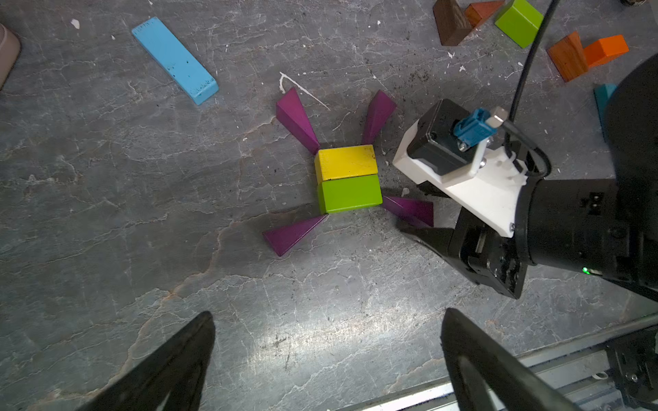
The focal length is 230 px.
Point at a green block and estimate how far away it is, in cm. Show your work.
Position in the image: (343, 194)
Opposite edges: (318, 198), (380, 188)
Apparent size = √((380 - 318)² + (198 - 188)²) = 63 px
True size ≈ 6.3 cm
Depth = focal length · true size / apparent size = 230 · 6.3 / 63 = 23.0 cm
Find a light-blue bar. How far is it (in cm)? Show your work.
Position in the image: (161, 43)
Opposite edges: (165, 69), (186, 49)
Apparent size = √((186 - 165)² + (69 - 49)²) = 29 px
True size ≈ 2.8 cm
Depth = focal length · true size / apparent size = 230 · 2.8 / 29 = 22.2 cm
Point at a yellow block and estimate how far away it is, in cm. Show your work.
Position in the image: (345, 161)
Opposite edges: (315, 167), (374, 157)
Apparent size = √((374 - 315)² + (167 - 157)²) = 60 px
True size ≈ 6.3 cm
Depth = focal length · true size / apparent size = 230 · 6.3 / 60 = 24.1 cm
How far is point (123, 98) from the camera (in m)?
0.223
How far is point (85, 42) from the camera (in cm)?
22.4
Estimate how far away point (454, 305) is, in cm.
26.1
